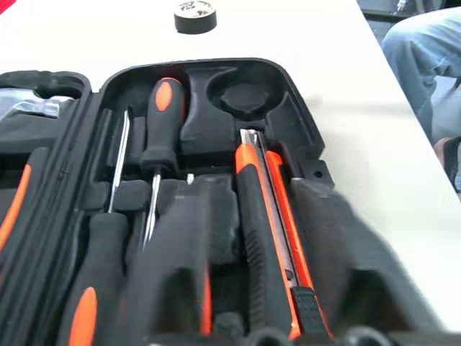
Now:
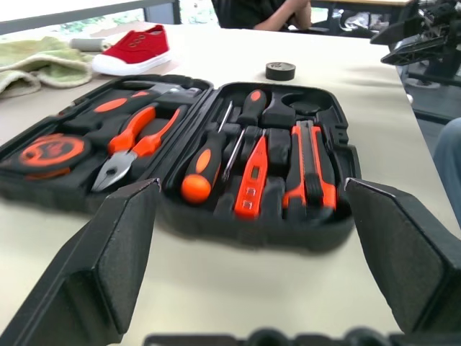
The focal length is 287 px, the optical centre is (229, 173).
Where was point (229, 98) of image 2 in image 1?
[124, 100]
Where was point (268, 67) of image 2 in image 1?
[176, 14]
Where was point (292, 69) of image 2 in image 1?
[212, 12]
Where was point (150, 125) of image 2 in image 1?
out of view
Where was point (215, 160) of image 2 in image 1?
[109, 306]
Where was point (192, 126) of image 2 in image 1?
[58, 211]
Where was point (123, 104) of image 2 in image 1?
out of view
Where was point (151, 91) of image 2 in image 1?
out of view
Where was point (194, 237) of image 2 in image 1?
out of view
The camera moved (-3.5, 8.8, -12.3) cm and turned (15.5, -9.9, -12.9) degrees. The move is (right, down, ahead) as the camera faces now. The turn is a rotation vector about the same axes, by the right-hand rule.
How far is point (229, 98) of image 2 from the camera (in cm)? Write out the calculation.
Same point in image 1: (124, 100)
Lens distortion: small
Corrected for the turn = (124, 100) rotated by (-15.5, 9.9, 12.9) degrees = (189, 166)
Parallax in y = 166 - 98 = 68 px
Pixels from centre = 166 - 173 = -7 px
Depth = (focal length · move down - pixels from centre · move ahead) / parallax = (287 · 8.8 - (-7) · (-12.3)) / 68 = (2525.6 - 86.1) / 68 = 2439.5 / 68 = 35.9 cm
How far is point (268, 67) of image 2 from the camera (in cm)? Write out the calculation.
Same point in image 1: (176, 14)
Lens distortion: small
Corrected for the turn = (176, 14) rotated by (-15.5, 9.9, 12.9) degrees = (253, 103)
Parallax in y = 103 - 67 = 36 px
Pixels from centre = 103 - 173 = -70 px
Depth = (focal length · move down - pixels from centre · move ahead) / parallax = (287 · 8.8 - (-70) · (-12.3)) / 36 = (2525.6 - 861) / 36 = 1664.6 / 36 = 46.2 cm
